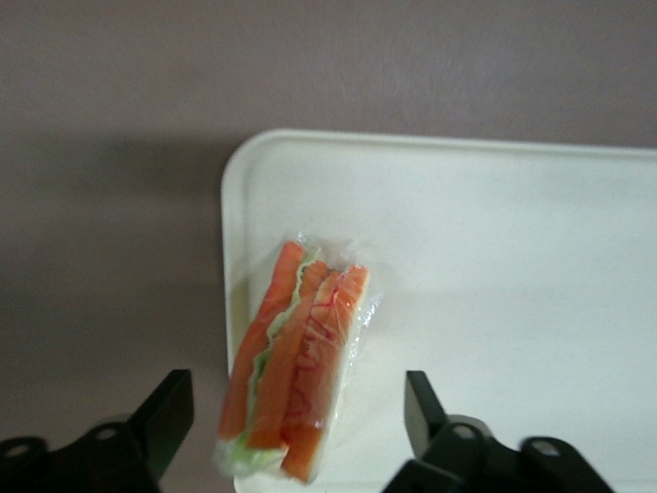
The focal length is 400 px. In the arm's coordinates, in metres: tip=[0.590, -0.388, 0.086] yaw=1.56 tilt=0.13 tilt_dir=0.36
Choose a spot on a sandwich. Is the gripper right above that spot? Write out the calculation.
Sandwich: at (297, 361)
Spot straight below the gripper: (301, 379)
Offset right in the picture ≈ -0.002 m
Offset up in the picture ≈ 0.004 m
Picture right, in the arm's axes = (cos(yaw), sin(yaw)) = (cos(1.56), sin(1.56)) = (0.011, 1.000)
Picture up, in the arm's axes = (-sin(yaw), cos(yaw)) = (-1.000, 0.011)
Move = offset right × picture right + offset up × picture up = -0.002 × (0.011, 1.000) + 0.004 × (-1.000, 0.011) = (-0.004, -0.002) m
New position = tip + move = (0.590, -0.388) + (-0.004, -0.002) = (0.586, -0.390) m
Length of the move = √((-0.004)² + (-0.002)²) = 0.004 m
Lined up (within 0.02 m)? 0.004 < 0.02, so yes
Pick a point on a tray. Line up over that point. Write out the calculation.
Tray: at (493, 257)
Spot straight below the gripper: (301, 379)
Offset right in the picture ≈ 0.116 m
Offset up in the picture ≈ 0.023 m
Picture right, in the arm's axes = (cos(yaw), sin(yaw)) = (cos(1.56), sin(1.56)) = (0.011, 1.000)
Picture up, in the arm's axes = (-sin(yaw), cos(yaw)) = (-1.000, 0.011)
Move = offset right × picture right + offset up × picture up = 0.116 × (0.011, 1.000) + 0.023 × (-1.000, 0.011) = (-0.022, 0.116) m
New position = tip + move = (0.590, -0.388) + (-0.022, 0.116) = (0.568, -0.272) m
Length of the move = √((-0.022)² + 0.116²) = 0.118 m
Lined up before moving (within 0.02 m)? 0.118 ≥ 0.02, so no
